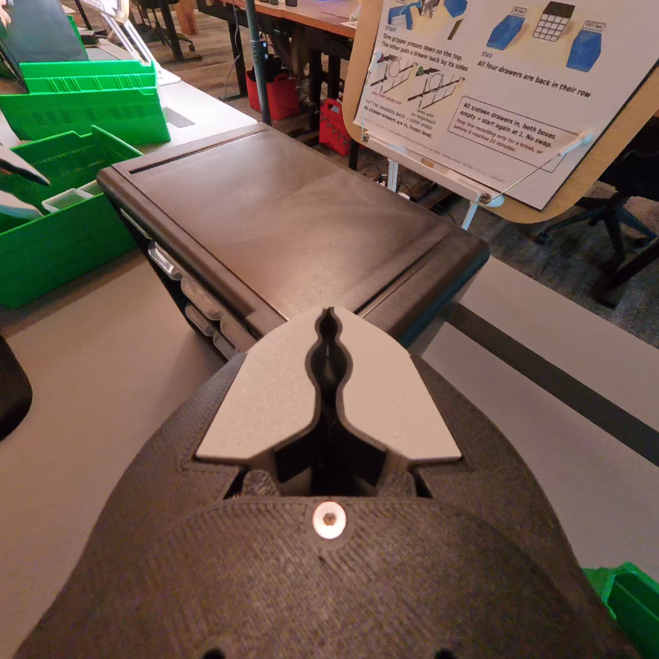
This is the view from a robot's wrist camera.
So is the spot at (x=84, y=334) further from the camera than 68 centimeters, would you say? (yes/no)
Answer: No
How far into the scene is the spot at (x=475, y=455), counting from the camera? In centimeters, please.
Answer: Around 6.5 centimeters
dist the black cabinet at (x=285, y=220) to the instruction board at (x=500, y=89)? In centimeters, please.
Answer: Around 28.6 centimeters
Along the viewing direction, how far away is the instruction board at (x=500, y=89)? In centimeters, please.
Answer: Around 28.5 centimeters
